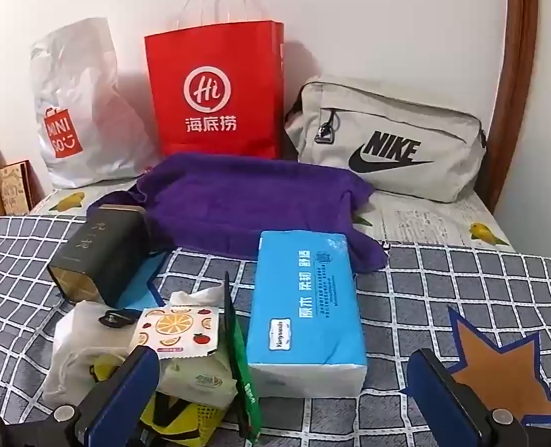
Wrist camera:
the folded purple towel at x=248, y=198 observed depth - 19 inches
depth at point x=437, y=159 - 18 inches
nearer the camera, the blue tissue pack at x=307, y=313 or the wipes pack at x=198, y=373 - the wipes pack
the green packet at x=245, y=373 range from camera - 8 inches
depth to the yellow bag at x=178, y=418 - 7 inches
